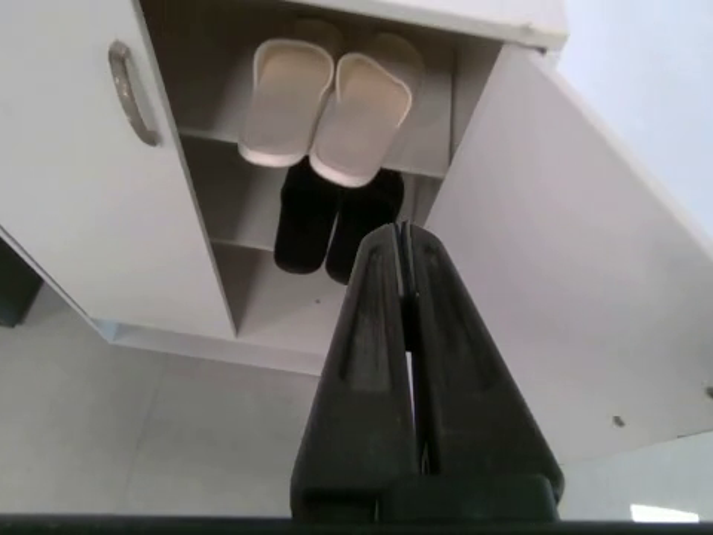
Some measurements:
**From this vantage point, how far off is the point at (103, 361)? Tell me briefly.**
Depth: 1054 millimeters.

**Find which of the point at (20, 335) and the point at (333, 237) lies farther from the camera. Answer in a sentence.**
That's the point at (20, 335).

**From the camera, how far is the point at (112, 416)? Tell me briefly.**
Close to 1008 millimeters.

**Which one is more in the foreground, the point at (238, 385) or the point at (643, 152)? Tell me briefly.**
Looks like the point at (643, 152).

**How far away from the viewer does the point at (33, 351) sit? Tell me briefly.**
Roughly 1053 millimeters from the viewpoint.

